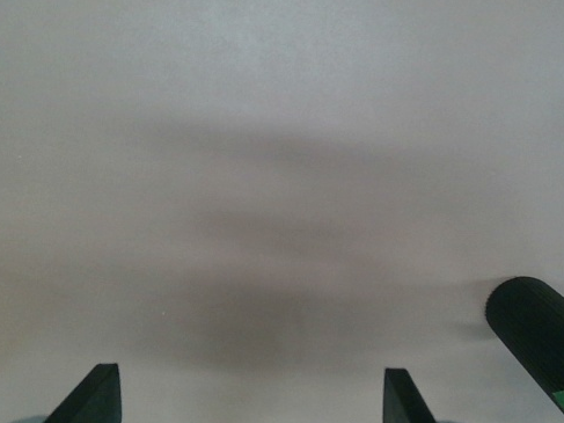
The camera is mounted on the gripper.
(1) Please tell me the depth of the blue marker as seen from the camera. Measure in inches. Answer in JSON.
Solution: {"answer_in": null}
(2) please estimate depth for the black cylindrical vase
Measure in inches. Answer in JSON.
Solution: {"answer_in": 18.5}
